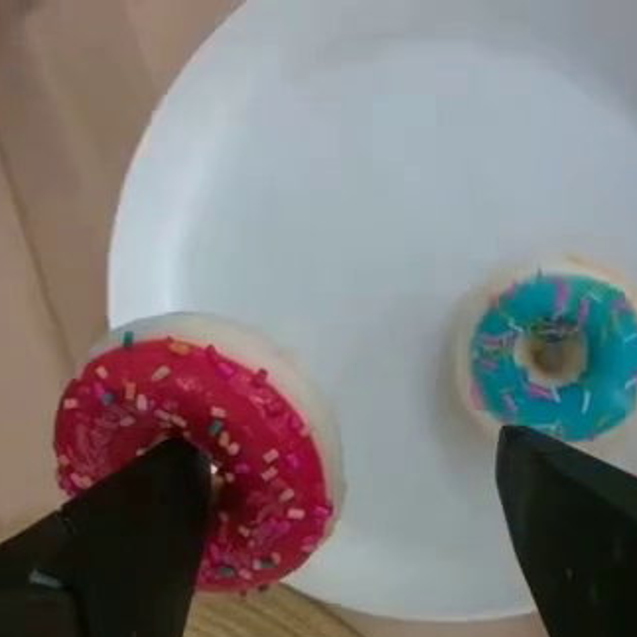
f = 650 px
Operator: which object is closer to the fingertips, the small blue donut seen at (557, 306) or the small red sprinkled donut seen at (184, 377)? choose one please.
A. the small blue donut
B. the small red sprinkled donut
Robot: B. the small red sprinkled donut
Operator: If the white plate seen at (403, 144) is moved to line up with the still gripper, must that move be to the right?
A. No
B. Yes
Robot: A. No
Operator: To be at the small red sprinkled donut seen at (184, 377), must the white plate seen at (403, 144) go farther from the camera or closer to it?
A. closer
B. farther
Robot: A. closer
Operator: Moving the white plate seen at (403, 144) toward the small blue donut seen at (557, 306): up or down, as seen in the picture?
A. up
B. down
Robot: B. down
